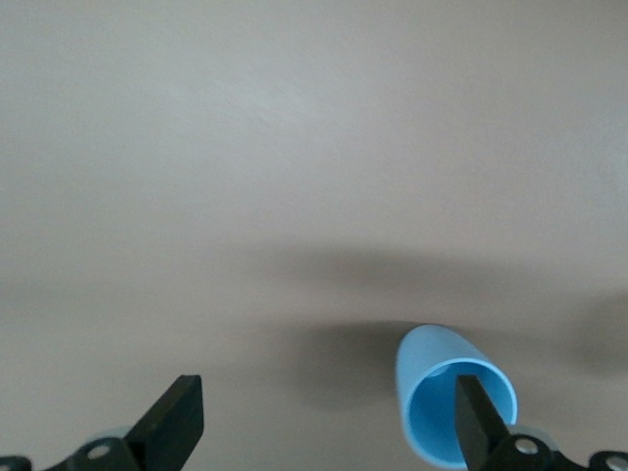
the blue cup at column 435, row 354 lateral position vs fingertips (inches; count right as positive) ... 3
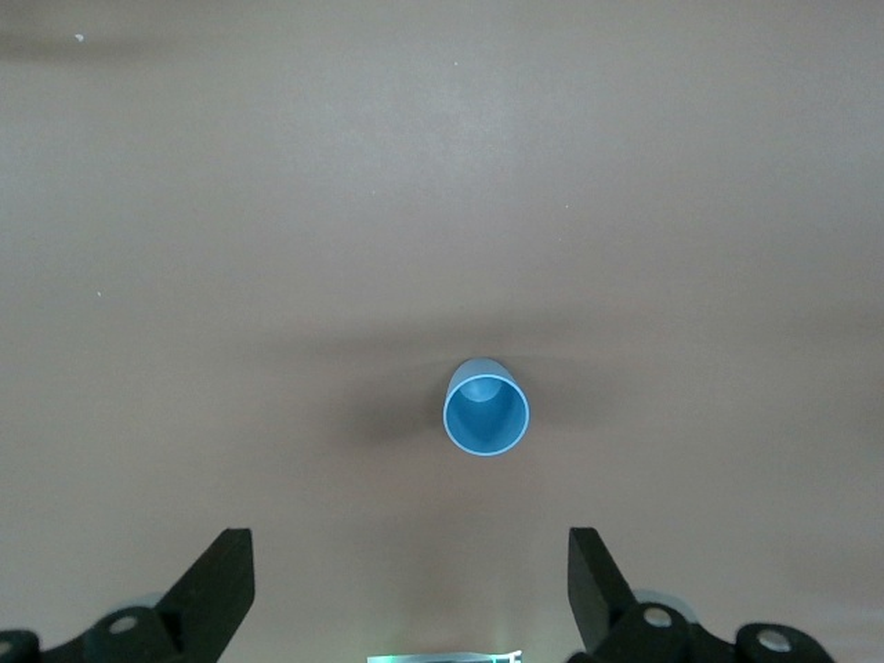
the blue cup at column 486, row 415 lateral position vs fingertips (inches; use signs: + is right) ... 2
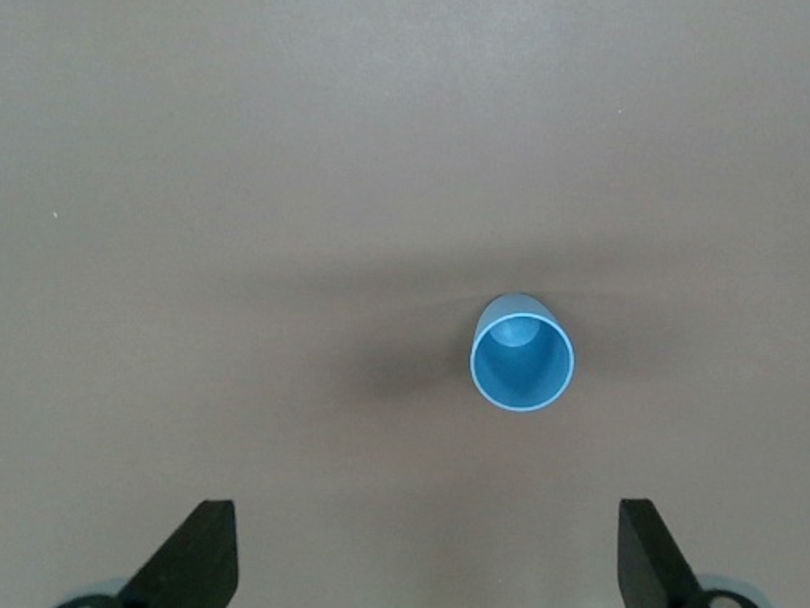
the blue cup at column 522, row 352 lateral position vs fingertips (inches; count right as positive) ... 2
